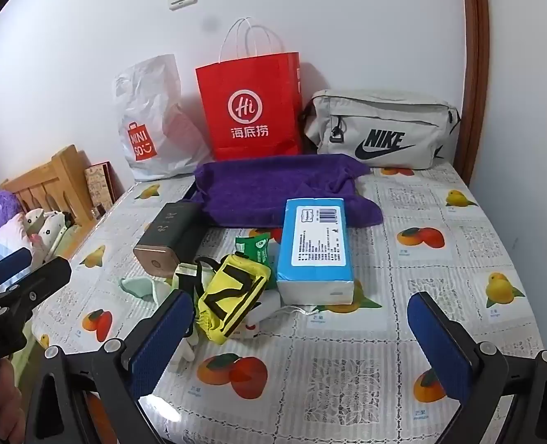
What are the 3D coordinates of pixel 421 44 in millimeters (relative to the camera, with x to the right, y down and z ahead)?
(377, -478, 463)

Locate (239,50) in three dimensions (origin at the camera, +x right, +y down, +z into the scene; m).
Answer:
(-0.105, -0.464, 0.573)

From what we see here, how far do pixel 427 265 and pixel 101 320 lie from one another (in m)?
0.519

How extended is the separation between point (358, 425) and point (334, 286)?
16.4 cm

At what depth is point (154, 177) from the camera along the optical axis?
65.7 cm

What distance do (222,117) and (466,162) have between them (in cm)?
71.6

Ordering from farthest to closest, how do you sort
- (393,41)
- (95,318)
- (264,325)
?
(393,41), (95,318), (264,325)

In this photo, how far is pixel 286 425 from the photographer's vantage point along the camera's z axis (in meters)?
0.197

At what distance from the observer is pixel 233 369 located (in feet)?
0.839

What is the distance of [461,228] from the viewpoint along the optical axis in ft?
1.199

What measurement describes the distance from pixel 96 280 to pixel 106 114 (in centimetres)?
68.3

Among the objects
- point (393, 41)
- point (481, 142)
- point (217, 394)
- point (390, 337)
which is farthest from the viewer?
point (481, 142)

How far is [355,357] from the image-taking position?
0.245 m

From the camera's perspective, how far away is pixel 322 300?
299 mm

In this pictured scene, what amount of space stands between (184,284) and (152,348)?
264mm

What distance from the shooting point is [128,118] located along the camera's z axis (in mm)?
533

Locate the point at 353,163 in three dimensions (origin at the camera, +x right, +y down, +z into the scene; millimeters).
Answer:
(175, -131, 532)

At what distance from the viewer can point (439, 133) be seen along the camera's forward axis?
1.579 feet

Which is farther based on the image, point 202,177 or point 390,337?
point 202,177

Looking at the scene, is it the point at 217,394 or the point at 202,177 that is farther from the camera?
the point at 202,177

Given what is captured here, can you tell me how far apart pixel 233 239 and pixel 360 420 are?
1.101 feet

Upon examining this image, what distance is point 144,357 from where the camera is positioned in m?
0.067
